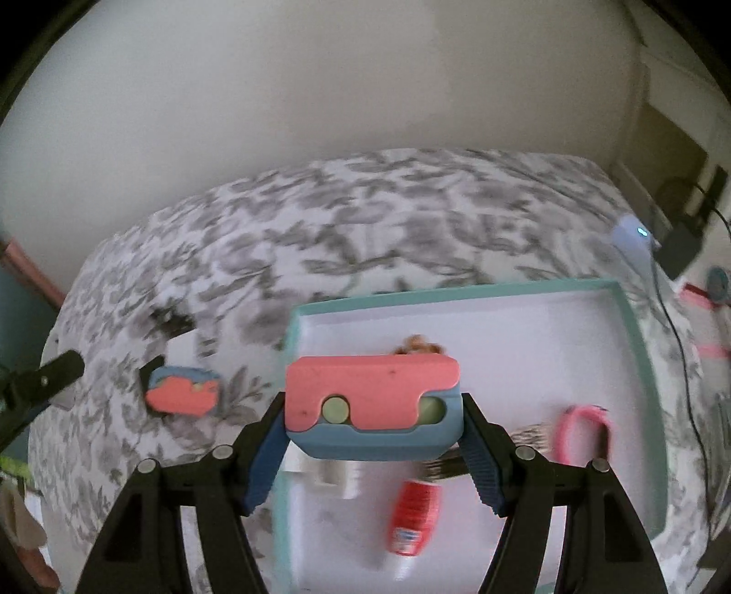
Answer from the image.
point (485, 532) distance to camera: 0.14 meters
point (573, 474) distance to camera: 0.06 meters
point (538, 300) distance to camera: 0.21 meters
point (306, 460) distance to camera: 0.16 meters
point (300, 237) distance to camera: 0.30 meters
